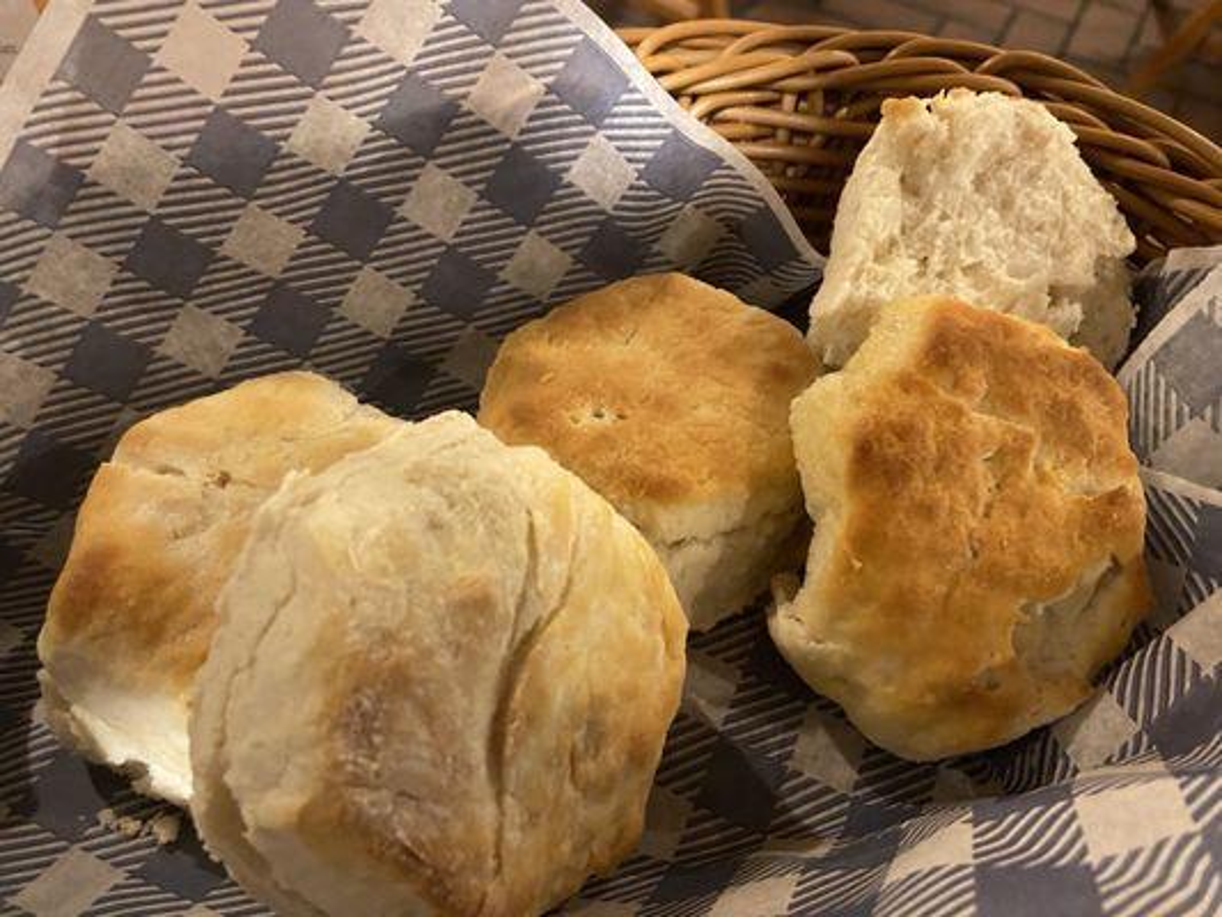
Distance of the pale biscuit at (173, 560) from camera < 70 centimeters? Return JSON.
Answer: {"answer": true}
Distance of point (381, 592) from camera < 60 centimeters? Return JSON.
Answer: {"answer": true}
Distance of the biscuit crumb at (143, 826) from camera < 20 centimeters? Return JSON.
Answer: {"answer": false}
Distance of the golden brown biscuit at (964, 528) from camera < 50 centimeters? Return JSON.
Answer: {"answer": true}
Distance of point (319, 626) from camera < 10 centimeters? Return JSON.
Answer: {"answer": false}
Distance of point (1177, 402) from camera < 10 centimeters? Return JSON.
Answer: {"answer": false}
